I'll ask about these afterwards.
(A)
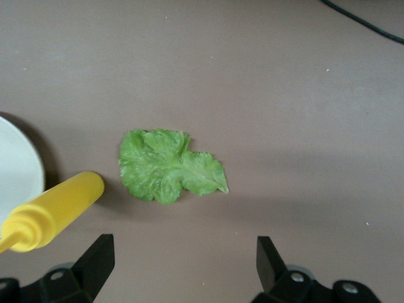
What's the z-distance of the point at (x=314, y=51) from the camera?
Approximately 0.343 m.
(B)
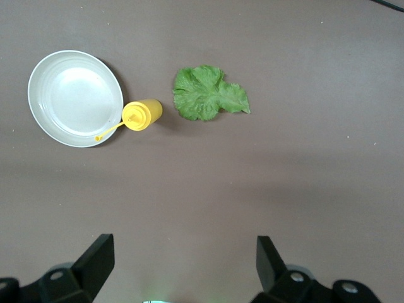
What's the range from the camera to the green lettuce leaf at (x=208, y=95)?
Approximately 0.511 m.
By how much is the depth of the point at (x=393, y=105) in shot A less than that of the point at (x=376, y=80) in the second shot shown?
0.160 m.
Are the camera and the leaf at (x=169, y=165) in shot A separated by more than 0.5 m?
No.
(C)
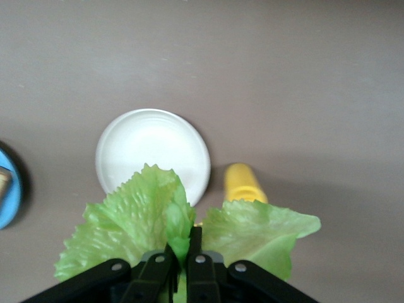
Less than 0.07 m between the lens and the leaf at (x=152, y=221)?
No.
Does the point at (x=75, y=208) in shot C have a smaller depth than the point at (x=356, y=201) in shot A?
No.
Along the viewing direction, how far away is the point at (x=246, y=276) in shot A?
Approximately 0.403 m.
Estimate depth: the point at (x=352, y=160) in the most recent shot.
Approximately 0.418 m.
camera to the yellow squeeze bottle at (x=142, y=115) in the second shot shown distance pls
Approximately 0.388 m.
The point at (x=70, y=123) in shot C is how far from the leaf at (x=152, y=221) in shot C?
Approximately 0.365 m.
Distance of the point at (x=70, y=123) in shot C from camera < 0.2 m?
No.
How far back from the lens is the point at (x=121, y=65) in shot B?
Approximately 0.510 m.
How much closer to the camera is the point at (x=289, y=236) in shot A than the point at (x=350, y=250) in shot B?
0.226 m.
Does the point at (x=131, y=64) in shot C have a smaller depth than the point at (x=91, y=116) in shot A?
No.
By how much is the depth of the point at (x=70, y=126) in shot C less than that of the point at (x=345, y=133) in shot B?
0.093 m.
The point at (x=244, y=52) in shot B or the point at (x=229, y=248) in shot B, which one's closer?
The point at (x=244, y=52) in shot B.
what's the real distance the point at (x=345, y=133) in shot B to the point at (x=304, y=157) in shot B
Approximately 0.104 m.
